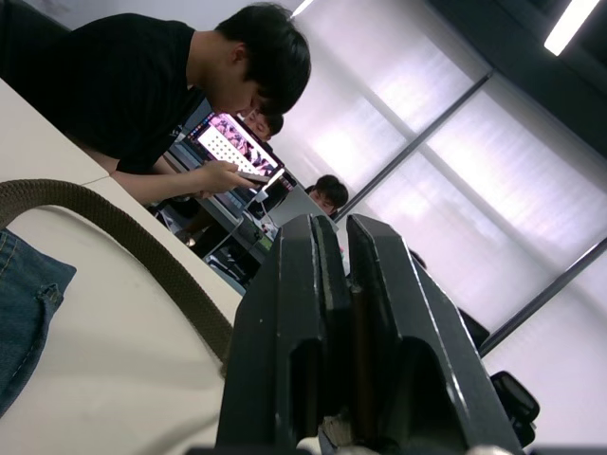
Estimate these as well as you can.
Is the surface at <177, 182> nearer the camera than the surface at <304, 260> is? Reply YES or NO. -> NO
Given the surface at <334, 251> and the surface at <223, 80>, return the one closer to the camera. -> The surface at <334, 251>
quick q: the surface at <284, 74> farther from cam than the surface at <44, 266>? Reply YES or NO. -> YES
